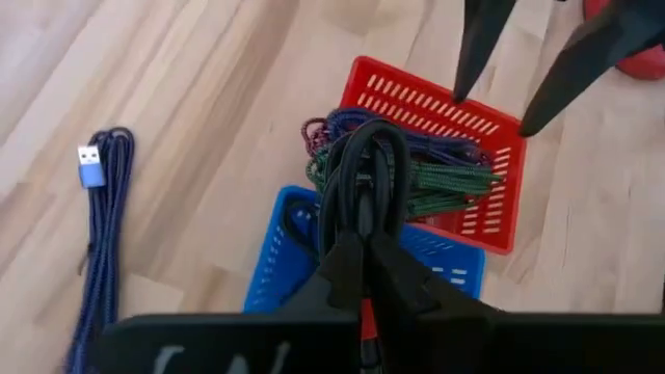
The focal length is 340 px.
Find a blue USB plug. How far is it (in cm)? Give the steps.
Location: (90, 171)
Edge pixels: (86, 146), (94, 187)
Size in the image = √((94 - 86)² + (187 - 146)²) = 42 px
True size ≈ 3.0 cm
Distance from the camera = focal length · true size / size in the image = 340 · 3.0 / 42 = 24.3 cm
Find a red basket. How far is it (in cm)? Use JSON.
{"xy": [384, 89], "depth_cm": 26.6}
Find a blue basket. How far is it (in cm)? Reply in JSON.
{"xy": [453, 259], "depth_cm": 25.1}
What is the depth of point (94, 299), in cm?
22.3
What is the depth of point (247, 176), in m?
0.273
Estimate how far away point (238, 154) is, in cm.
27.5
